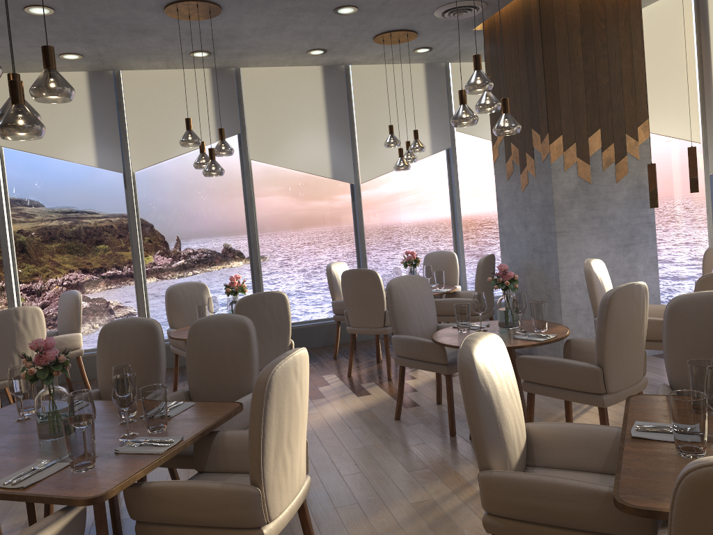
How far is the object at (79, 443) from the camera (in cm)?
213.4
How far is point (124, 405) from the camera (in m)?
2.397
